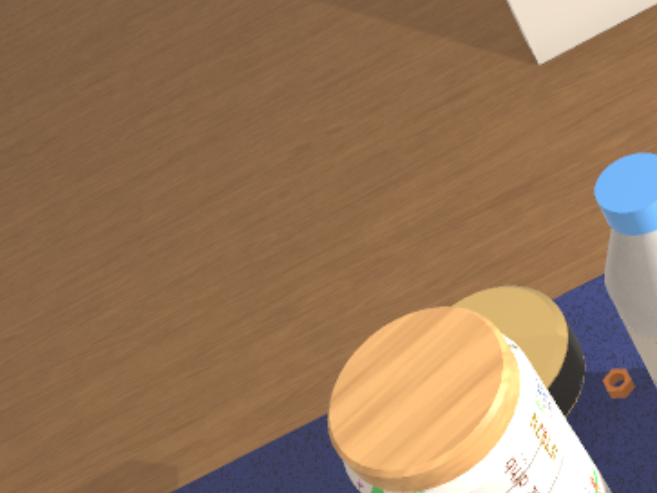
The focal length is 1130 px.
Compute the depth of the point at (525, 390) in camera coordinates. (in m) -> 0.43
What distance separates the jar located at (471, 450) from the camera (m)? -> 0.41
How far would I have to move to get from the jar located at (471, 450) to the point at (69, 276) in a straight line (m)? -> 1.93
Would you say the point at (344, 316) lies more than 0.8 metres from where the camera is? -> Yes
